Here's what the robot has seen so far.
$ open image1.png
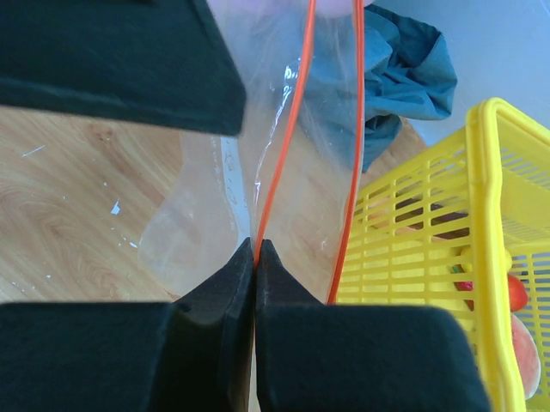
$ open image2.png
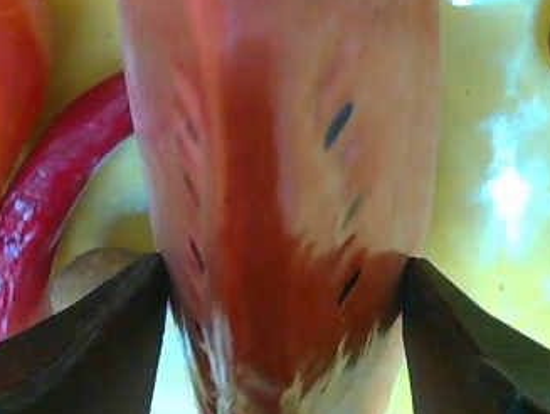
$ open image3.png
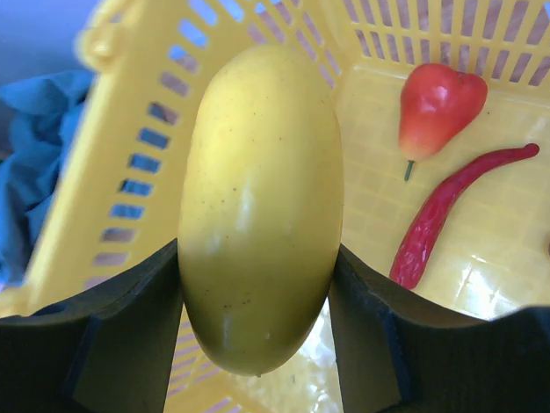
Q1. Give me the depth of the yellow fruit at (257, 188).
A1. about 98 mm

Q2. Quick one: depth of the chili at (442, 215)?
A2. about 285 mm

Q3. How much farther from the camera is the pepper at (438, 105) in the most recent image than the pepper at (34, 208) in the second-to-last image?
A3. 115 mm

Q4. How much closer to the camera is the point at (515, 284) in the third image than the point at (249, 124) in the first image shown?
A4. 162 mm

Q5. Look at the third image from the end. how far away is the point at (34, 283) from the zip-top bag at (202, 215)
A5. about 172 mm

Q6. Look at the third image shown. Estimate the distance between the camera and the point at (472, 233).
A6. about 291 mm

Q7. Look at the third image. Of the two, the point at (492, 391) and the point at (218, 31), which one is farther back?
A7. the point at (218, 31)

